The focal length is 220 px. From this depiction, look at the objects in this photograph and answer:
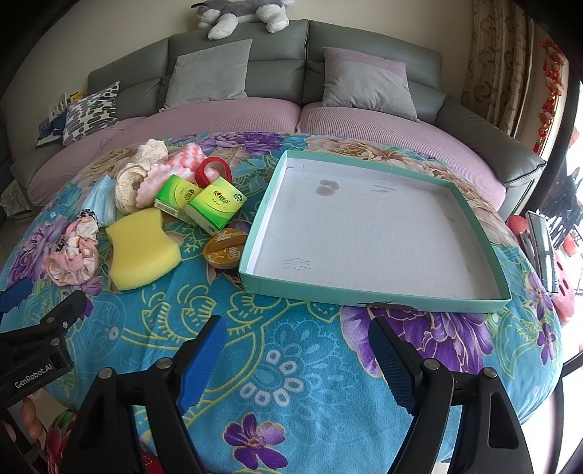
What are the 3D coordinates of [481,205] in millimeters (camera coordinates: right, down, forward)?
(348, -98, 304)

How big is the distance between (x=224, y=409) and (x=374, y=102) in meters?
0.976

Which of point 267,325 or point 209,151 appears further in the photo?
point 209,151

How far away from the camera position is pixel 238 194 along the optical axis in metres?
0.255

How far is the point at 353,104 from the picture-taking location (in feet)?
2.301

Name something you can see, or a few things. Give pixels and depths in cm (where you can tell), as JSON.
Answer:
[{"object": "yellow sponge", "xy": [140, 249], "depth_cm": 18.0}, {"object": "empty teal-rimmed white tray", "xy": [372, 226], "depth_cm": 25.6}, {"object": "pink-white cloth", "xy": [171, 171], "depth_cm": 24.4}, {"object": "blue face mask", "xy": [100, 202]}, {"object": "red tape roll", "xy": [213, 171], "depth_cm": 28.8}, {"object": "round gold tin", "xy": [223, 251], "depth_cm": 20.8}]

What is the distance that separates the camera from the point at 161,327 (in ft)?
0.534

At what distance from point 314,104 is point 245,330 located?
3.243ft

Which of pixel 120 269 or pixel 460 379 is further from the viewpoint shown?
pixel 120 269

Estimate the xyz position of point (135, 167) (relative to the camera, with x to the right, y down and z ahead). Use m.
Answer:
(-0.212, -0.118, 0.223)

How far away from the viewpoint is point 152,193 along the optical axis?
230 millimetres

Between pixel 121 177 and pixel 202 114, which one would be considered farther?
pixel 202 114

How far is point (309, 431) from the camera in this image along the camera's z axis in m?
0.121

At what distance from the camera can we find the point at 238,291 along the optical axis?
0.649 feet

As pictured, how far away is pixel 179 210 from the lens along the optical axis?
229 millimetres

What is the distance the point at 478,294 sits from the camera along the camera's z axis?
0.196 metres

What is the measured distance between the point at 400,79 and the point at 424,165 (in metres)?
0.676

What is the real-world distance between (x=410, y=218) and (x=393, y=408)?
23.1 centimetres
